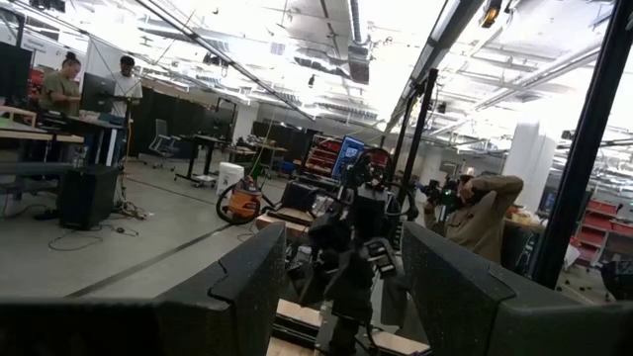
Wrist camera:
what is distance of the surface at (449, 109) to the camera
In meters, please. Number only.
5.52

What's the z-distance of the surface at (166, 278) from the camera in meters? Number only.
2.67

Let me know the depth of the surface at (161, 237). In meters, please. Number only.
3.47

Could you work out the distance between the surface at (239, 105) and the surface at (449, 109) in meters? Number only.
3.74

